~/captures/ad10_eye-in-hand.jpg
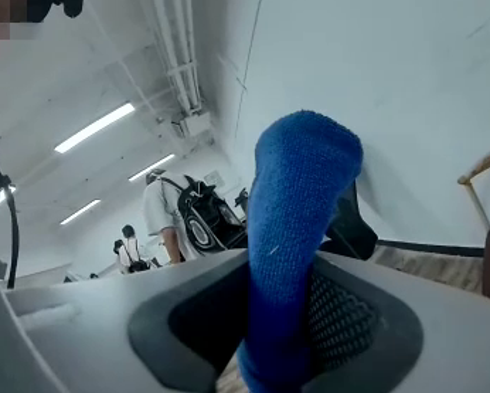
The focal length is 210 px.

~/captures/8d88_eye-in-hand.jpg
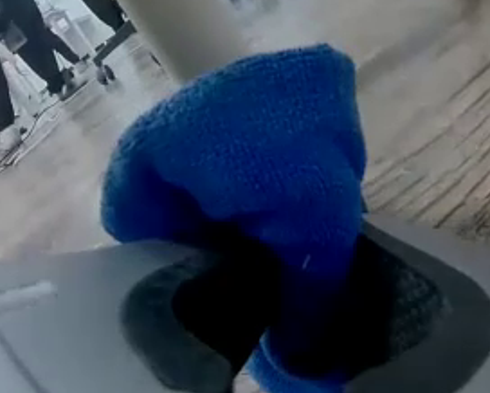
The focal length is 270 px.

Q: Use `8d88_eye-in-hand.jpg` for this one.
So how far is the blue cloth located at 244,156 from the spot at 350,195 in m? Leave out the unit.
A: 0.04
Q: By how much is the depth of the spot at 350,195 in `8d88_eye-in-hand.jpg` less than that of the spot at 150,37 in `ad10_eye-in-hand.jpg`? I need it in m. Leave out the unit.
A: 2.23
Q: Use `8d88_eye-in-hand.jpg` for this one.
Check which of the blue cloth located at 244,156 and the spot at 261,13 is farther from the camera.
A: spot at 261,13
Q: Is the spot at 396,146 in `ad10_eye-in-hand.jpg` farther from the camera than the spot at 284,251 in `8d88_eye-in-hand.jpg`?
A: Yes
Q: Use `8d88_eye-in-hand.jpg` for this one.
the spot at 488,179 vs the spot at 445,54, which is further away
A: spot at 445,54
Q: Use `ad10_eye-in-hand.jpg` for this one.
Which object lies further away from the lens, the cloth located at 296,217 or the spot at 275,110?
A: spot at 275,110
